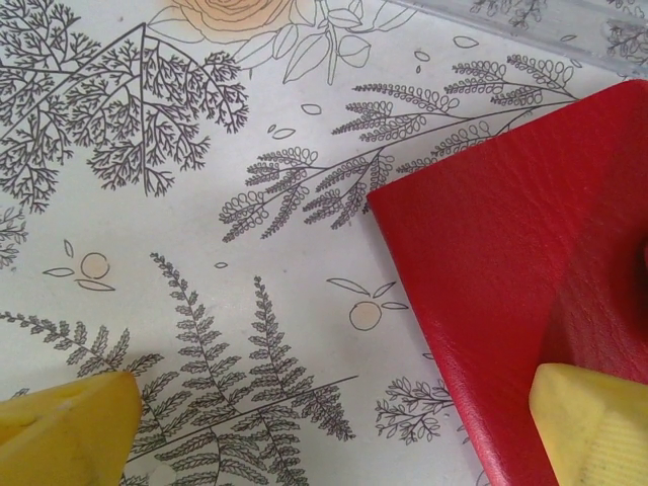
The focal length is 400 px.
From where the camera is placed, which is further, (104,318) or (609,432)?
(104,318)

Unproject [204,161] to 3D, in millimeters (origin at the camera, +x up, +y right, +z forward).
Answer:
(22, -34, 107)

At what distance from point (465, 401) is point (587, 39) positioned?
106 millimetres

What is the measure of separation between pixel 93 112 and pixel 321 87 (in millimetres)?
63

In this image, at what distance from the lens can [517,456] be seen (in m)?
0.09

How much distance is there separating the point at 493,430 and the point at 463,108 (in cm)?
8.4

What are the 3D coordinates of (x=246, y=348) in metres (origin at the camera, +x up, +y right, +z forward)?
(-0.028, -0.022, 0.105)

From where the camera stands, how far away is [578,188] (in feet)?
0.31

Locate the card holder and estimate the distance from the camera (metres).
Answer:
[505,263], 0.094 metres

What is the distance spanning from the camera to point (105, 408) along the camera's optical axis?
0.269 feet

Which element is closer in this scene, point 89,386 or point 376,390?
point 89,386

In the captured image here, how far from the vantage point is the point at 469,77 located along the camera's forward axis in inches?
4.34

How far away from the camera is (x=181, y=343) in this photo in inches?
4.11

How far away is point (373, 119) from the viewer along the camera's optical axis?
109 mm

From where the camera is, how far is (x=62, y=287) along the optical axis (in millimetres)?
104

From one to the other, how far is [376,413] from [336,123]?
0.08 m

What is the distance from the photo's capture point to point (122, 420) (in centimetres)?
8.8
